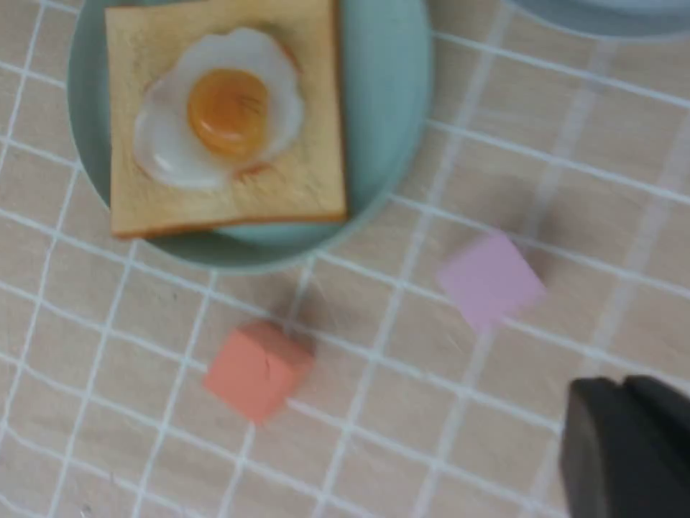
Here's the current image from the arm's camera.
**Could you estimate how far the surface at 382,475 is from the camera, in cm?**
Roughly 32.8 cm from the viewpoint.

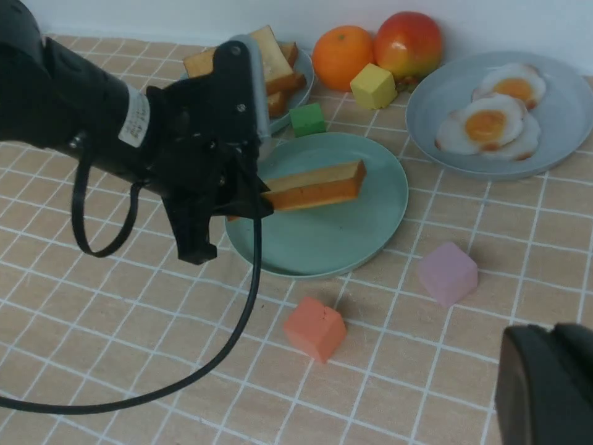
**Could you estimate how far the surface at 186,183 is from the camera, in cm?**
Roughly 39.1 cm from the viewpoint.

